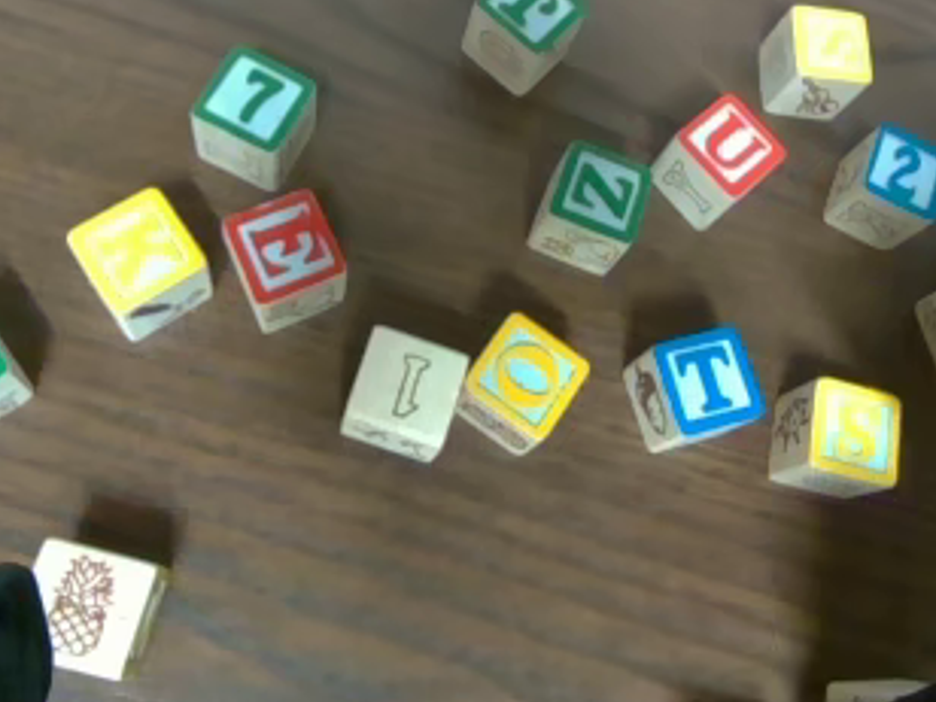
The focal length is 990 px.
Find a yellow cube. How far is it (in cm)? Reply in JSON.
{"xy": [524, 378], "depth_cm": 29.6}
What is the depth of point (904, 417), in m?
0.350
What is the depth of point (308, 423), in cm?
31.0
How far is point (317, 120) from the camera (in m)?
0.345
